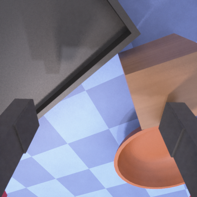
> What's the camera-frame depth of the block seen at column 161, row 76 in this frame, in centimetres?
Looks like 7.3 cm.
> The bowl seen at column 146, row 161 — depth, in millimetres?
Around 153 mm.
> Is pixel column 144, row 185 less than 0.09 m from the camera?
No.
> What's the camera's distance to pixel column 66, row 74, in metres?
Somewhere near 0.108 m.
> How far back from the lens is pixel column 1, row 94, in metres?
Estimated at 0.117 m.
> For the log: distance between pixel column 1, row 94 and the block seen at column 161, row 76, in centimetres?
That's roughly 11.1 cm.
